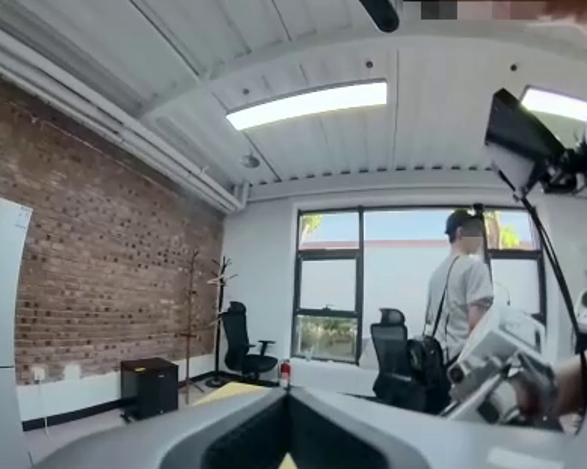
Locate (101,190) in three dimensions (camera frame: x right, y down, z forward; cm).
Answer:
(-173.6, -47.2, 172.2)

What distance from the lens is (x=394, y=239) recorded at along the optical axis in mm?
2980

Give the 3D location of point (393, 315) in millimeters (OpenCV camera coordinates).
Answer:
(933, 728, 1921)

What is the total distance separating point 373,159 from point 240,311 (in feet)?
8.204

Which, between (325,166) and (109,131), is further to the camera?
(325,166)

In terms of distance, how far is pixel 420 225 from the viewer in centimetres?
293.7

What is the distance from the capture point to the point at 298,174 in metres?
3.144

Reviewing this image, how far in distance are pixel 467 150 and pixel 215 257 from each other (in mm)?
3563

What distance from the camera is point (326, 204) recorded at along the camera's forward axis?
3263 mm

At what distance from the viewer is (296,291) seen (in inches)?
122.98

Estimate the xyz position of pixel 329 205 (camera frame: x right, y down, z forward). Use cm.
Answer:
(51.9, -41.7, 328.7)

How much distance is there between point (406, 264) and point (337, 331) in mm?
1272

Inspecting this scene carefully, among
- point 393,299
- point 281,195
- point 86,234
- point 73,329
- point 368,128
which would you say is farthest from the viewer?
point 281,195

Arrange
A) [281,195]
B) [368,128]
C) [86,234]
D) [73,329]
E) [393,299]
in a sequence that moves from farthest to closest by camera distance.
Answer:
[281,195]
[393,299]
[368,128]
[86,234]
[73,329]

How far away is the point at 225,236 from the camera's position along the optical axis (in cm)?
351.0

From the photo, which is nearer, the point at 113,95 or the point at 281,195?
the point at 113,95

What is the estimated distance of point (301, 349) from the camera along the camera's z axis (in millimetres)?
2865

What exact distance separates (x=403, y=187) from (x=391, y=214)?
17.39 inches

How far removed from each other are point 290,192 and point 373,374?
8.602ft

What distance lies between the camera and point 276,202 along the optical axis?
3.421m

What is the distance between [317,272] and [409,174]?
5.859ft

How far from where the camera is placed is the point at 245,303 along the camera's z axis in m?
3.054

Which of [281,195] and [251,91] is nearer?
[251,91]
